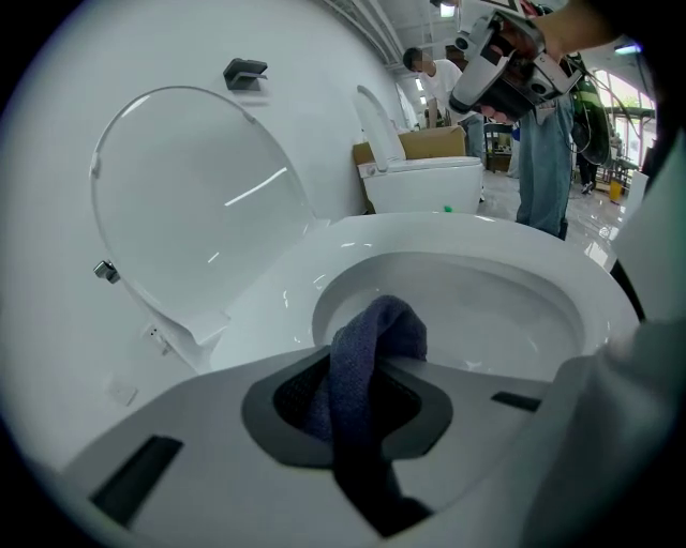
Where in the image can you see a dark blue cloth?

column 370, row 353

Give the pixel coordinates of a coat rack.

Not in view

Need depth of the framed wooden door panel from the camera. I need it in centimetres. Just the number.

Can't see any framed wooden door panel

